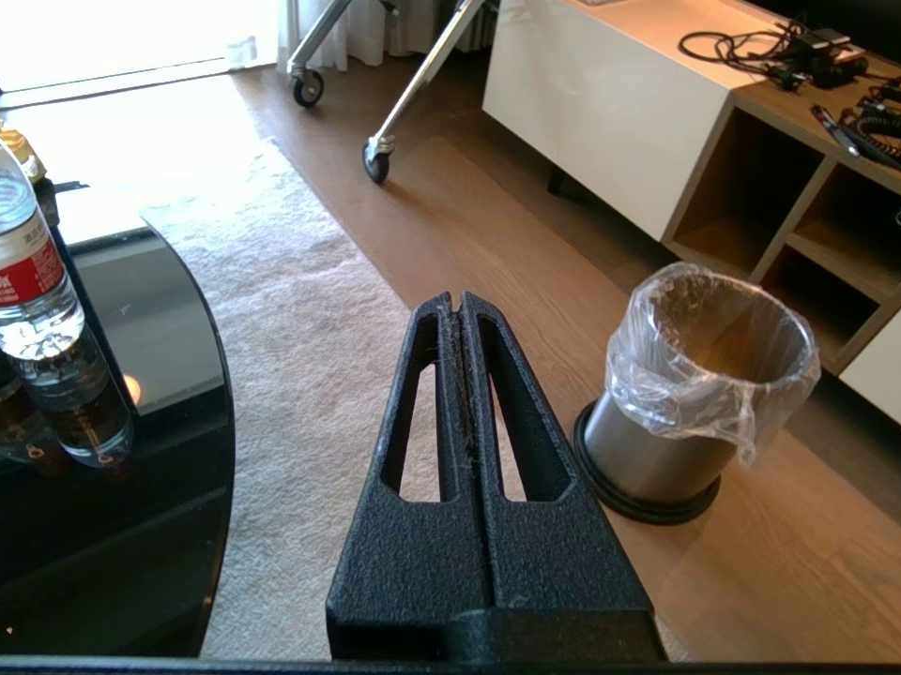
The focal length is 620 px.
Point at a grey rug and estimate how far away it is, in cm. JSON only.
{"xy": [309, 307], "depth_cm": 114.6}
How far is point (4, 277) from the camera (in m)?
0.397
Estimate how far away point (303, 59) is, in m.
1.685
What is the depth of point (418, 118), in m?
1.688
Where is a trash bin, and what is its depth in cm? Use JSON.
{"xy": [713, 352], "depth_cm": 85.5}
